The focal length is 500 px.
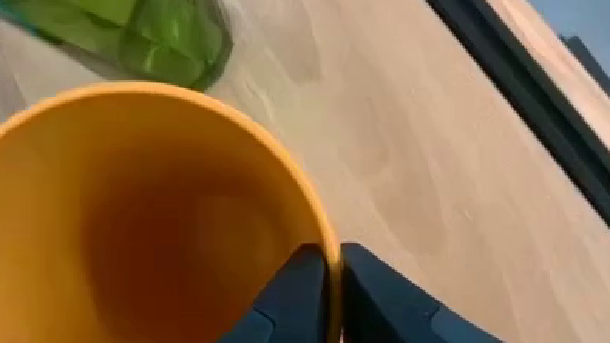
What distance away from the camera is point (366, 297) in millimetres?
80

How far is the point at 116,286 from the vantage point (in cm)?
13.8

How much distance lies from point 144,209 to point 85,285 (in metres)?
0.025

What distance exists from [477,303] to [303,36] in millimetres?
142

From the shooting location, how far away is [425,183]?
0.214m

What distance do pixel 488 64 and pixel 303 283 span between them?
0.606 ft

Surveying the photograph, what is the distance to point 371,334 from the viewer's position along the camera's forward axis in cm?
7.8

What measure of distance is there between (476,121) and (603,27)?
109.7 cm

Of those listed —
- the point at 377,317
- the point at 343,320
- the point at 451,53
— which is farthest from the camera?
the point at 451,53

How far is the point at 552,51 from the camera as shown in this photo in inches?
9.07

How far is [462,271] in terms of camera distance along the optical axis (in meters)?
0.203

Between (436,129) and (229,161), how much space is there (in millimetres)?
121

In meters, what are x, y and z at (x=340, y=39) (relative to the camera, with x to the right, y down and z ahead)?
(0.017, -0.062, 0.237)

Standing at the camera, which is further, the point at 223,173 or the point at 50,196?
the point at 223,173

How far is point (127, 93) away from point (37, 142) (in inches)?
0.90

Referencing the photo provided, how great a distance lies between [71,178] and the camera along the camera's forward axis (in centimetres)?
11.4

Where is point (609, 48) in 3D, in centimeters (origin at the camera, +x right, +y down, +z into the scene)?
(65.1, -26.3, 109.3)

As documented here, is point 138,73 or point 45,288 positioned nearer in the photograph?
point 45,288

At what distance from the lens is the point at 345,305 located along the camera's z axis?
0.093 metres

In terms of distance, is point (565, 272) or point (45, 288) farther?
point (565, 272)

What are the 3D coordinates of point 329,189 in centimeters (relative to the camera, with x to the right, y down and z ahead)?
(1.1, 0.8, 22.1)

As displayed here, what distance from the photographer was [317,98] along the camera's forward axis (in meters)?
0.232

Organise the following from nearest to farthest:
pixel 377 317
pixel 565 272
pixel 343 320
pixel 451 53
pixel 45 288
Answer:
pixel 377 317 < pixel 343 320 < pixel 45 288 < pixel 565 272 < pixel 451 53
